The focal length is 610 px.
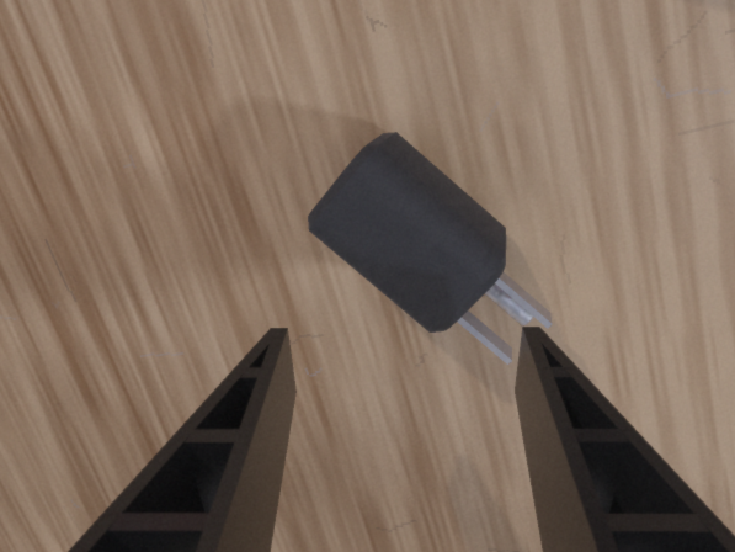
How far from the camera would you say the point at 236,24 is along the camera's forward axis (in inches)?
5.93

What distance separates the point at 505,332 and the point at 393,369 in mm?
34

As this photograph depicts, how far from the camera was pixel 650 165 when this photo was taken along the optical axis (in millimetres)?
141

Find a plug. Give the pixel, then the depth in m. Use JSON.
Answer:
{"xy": [421, 240], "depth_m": 0.126}

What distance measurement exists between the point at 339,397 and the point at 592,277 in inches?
3.13

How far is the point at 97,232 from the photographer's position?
0.591 ft

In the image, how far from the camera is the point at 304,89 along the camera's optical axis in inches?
6.01

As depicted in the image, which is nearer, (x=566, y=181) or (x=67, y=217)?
(x=566, y=181)

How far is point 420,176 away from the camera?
0.129 m

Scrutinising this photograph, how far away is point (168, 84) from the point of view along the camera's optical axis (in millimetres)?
160

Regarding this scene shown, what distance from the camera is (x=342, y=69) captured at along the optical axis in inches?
5.86

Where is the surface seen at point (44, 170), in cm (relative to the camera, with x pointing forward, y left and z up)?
(17.7, 9.1, 3.0)

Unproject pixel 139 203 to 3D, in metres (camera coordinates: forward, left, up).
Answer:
(0.174, 0.063, 0.020)

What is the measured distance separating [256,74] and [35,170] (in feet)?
0.240

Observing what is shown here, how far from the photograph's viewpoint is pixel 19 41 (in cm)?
16.5

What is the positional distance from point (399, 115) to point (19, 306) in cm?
13.4
